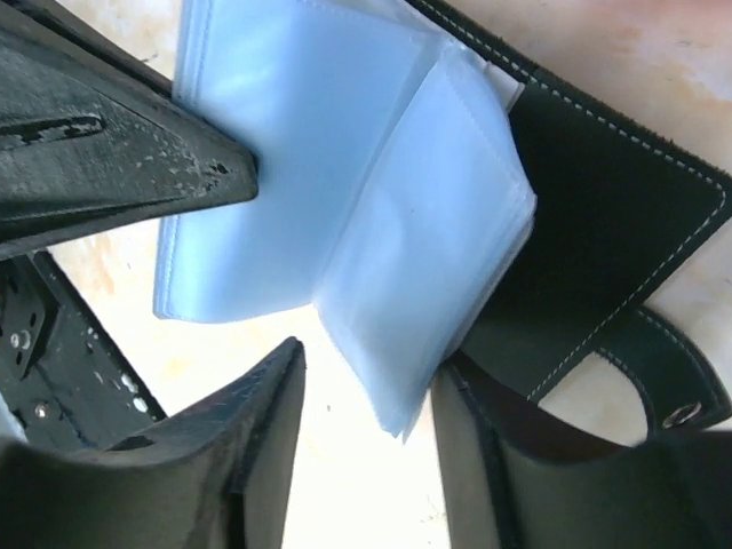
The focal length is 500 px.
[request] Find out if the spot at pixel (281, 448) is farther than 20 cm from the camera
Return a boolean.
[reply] False
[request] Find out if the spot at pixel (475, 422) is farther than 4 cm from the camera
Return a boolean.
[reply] True
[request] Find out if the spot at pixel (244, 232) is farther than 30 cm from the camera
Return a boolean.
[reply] False
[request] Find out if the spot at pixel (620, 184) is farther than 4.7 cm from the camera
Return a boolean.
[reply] True
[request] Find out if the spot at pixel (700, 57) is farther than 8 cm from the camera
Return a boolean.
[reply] True
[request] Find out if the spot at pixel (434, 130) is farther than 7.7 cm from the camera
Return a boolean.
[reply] True
